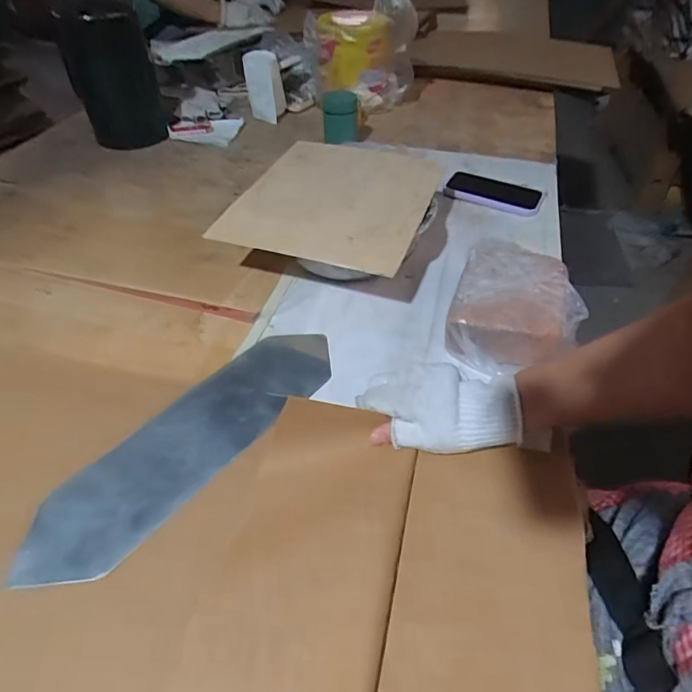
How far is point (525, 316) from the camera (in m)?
0.498
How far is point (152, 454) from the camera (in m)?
0.441
